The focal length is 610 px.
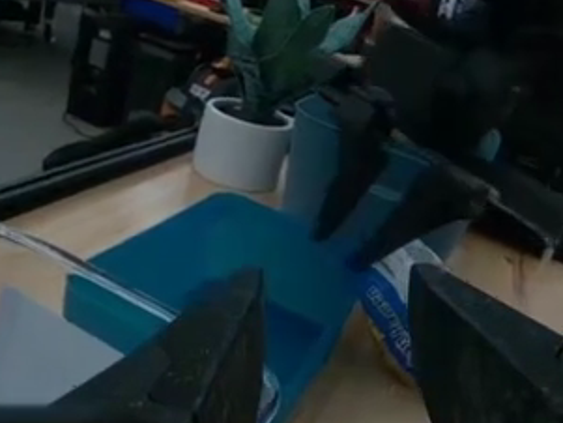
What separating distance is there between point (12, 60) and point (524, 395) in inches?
178.80

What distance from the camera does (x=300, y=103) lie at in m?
0.555

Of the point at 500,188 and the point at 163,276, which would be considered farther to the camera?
the point at 163,276

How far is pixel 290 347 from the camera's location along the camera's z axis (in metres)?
0.414

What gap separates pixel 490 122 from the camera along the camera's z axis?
0.310 metres

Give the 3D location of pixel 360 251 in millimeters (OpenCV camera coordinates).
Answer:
(47, 24, 360)

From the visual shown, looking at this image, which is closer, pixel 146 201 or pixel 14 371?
pixel 14 371

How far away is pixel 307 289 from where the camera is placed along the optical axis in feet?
1.469

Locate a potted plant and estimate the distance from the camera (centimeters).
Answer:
[257,72], 61.9 centimeters

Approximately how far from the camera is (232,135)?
2.075 feet

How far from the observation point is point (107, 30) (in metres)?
3.274

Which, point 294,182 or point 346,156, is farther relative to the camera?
point 294,182

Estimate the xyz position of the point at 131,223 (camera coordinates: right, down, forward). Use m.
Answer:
(-0.126, 0.010, 0.513)

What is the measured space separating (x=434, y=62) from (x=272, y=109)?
362 millimetres

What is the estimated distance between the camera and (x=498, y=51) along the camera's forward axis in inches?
12.22

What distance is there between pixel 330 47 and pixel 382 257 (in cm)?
31.1

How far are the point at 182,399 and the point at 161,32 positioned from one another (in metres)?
3.390

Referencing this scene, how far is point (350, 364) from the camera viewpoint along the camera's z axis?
0.418 meters
